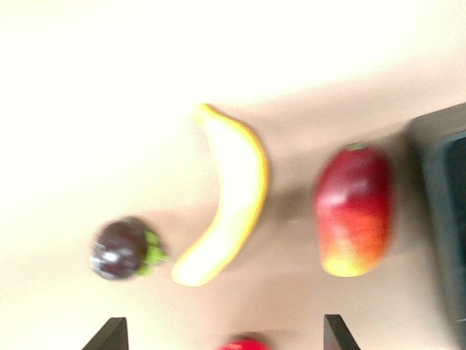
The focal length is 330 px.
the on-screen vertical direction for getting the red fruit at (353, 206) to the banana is up
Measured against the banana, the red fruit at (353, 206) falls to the right in the image.
